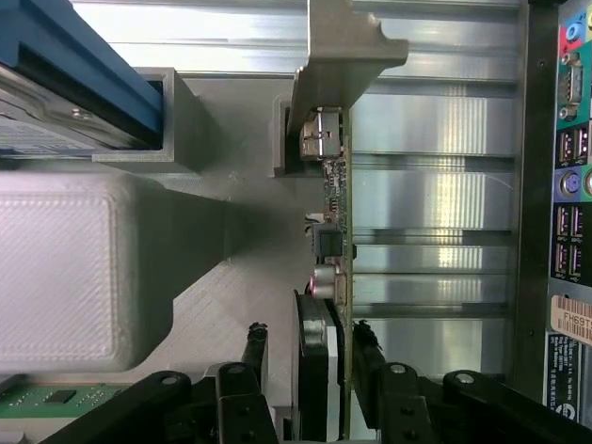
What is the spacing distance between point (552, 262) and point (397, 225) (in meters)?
0.076

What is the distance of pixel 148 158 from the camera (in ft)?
0.491

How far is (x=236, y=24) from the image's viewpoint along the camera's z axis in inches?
7.60

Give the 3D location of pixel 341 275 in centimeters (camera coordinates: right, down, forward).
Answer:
(1.5, 1.7, 11.9)

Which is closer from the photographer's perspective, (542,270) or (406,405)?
(406,405)

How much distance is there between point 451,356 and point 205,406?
154 mm

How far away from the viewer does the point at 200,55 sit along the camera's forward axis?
0.633 ft

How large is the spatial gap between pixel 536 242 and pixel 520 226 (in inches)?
0.44

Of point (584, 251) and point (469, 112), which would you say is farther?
point (469, 112)

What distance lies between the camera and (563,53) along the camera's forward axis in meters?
0.176

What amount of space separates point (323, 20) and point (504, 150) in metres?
0.168

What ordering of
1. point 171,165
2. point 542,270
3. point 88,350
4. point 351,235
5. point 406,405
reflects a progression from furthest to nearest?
1. point 542,270
2. point 171,165
3. point 351,235
4. point 406,405
5. point 88,350

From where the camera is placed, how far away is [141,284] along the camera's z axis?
0.171 ft

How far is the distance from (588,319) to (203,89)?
8.19 inches

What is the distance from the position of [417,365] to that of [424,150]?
116 millimetres

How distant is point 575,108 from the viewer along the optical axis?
0.168 meters

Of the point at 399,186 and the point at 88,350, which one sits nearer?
the point at 88,350

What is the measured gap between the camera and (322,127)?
0.110 m

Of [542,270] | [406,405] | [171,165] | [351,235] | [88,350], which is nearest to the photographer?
[88,350]

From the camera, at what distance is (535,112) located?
7.08 inches

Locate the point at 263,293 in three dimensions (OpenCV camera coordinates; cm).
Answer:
(-1.7, 3.7, 19.1)

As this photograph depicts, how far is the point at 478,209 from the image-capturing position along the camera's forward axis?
19.9 centimetres

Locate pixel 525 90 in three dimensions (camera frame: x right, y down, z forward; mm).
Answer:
(112, -64, 180)
